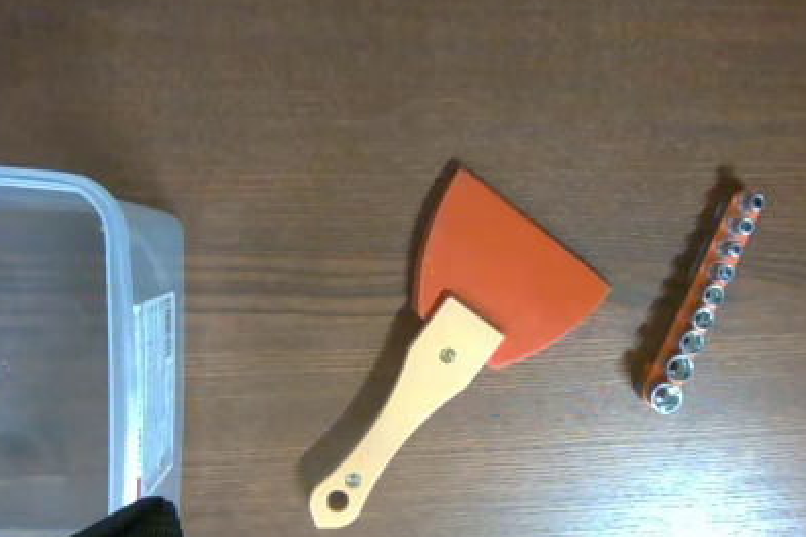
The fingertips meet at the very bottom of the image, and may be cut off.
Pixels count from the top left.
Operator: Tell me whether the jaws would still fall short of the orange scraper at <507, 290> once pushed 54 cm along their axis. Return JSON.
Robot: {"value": false}
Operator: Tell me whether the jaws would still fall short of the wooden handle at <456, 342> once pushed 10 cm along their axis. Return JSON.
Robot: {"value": true}
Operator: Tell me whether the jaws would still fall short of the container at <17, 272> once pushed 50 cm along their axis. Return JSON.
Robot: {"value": false}
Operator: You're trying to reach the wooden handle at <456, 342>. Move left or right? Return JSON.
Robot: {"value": "left"}
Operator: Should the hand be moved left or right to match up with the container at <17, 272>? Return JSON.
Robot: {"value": "left"}
